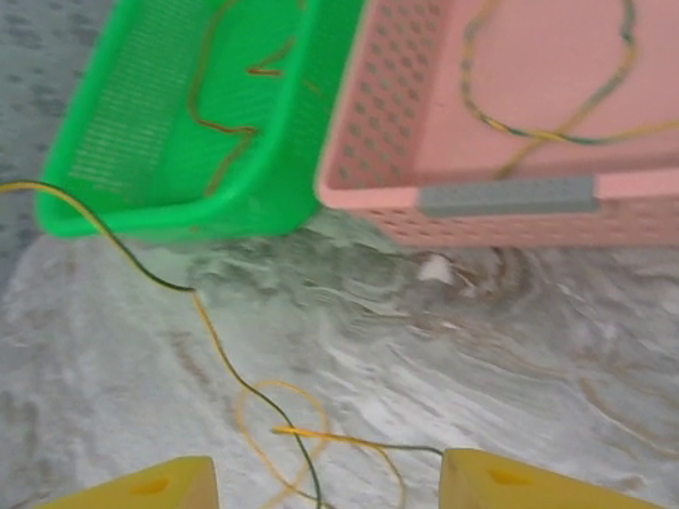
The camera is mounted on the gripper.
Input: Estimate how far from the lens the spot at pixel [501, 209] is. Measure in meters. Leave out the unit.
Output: 0.259
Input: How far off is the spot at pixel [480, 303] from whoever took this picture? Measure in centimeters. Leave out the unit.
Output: 33.0
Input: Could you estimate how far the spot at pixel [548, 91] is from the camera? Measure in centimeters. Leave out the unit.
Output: 36.2
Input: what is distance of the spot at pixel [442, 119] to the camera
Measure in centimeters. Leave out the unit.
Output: 39.8
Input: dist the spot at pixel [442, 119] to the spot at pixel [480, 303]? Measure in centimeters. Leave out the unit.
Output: 13.8
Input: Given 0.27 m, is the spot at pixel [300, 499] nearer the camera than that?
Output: No
